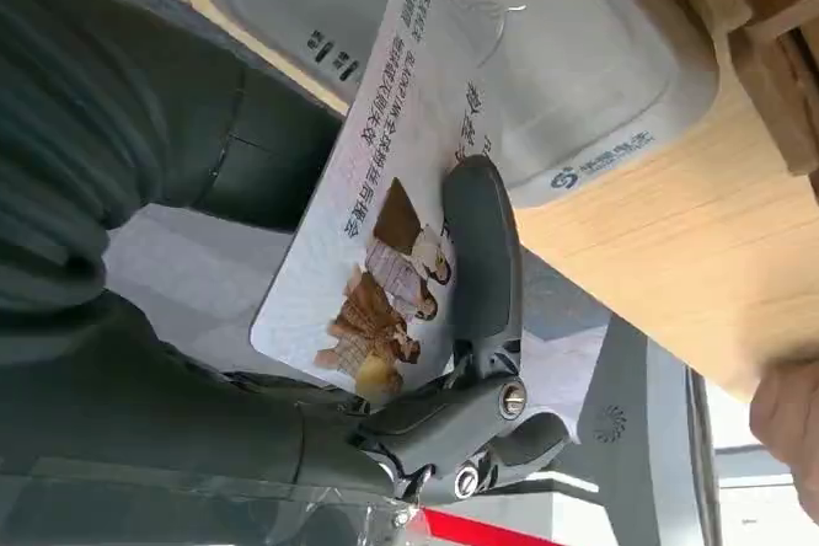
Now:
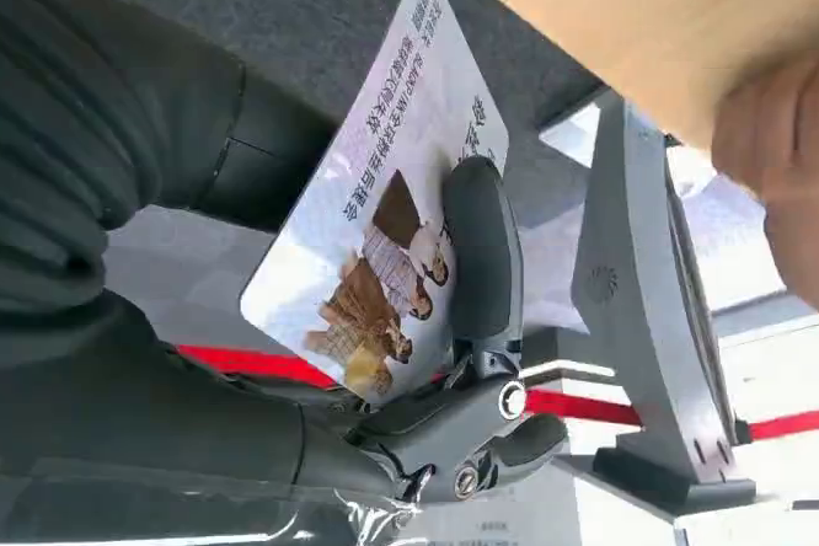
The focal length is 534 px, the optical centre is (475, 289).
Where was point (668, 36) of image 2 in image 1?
[727, 313]
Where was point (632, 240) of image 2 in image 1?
[648, 384]
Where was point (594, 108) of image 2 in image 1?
hidden
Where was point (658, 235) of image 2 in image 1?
[674, 381]
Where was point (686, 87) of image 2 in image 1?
[736, 348]
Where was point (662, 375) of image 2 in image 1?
[659, 536]
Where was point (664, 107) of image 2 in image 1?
[703, 358]
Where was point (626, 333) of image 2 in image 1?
[628, 482]
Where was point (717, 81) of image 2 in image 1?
[768, 349]
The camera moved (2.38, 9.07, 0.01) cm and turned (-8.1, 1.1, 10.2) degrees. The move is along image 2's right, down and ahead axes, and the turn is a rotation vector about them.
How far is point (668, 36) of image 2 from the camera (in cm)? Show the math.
In image 1: (727, 313)
Lens distortion: small
Without the rotation = (727, 313) rotated by (8.1, -1.1, -10.2) degrees = (710, 194)
Shift in y = 194 - 36 = 158 px
Pixels from centre = 194 - 289 = -95 px
Depth = (focal length · move down - pixels from centre · move ahead) / shift = (534 · 9.07 - (-95) · 0.01) / 158 = (4843.38 - (-0.95)) / 158 = 4844.33 / 158 = 30.7 cm
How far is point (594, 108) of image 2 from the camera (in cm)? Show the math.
In image 1: hidden, so can't triangulate
Depth ≈ 139.3 cm
